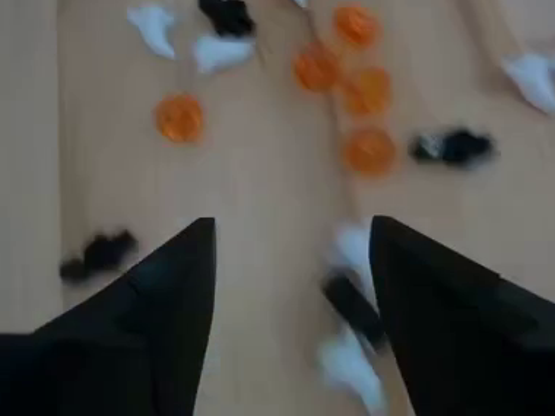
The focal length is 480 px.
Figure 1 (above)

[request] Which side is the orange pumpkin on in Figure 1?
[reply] left
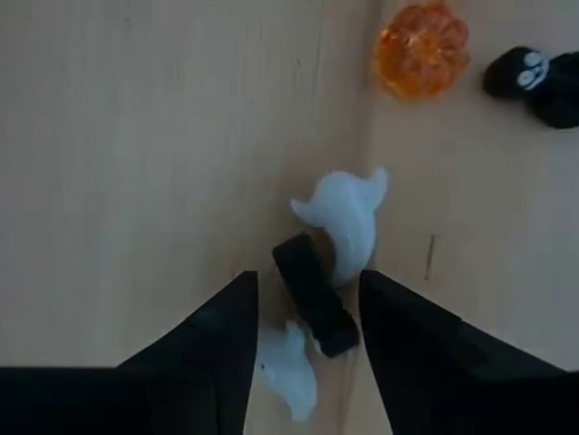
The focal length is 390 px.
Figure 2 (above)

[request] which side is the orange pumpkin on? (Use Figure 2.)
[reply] right
